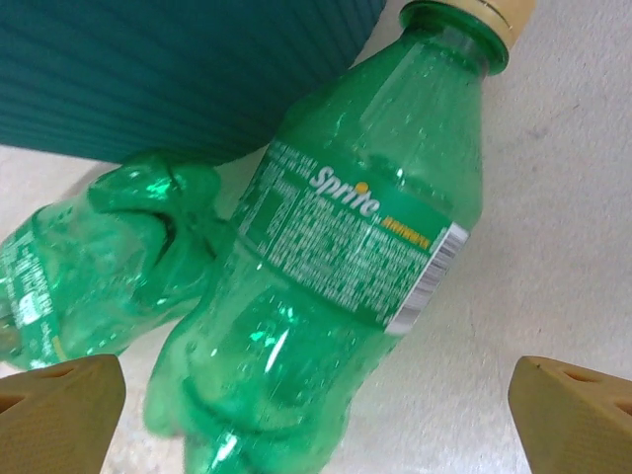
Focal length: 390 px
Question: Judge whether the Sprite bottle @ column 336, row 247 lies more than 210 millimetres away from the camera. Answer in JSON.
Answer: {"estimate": false}

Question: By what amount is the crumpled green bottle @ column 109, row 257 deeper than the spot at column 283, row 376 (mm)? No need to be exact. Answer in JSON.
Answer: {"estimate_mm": 34}

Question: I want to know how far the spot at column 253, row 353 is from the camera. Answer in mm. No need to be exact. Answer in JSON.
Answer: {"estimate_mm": 96}

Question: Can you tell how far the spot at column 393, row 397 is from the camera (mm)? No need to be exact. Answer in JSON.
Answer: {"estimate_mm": 140}

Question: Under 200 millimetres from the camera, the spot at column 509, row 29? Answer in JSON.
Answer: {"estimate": true}

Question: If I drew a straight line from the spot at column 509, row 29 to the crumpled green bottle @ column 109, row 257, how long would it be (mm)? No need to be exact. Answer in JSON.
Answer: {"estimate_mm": 135}

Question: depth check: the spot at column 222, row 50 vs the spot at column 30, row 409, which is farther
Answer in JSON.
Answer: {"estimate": "spot at column 222, row 50"}

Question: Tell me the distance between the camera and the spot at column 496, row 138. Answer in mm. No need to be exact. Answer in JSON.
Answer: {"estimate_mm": 131}

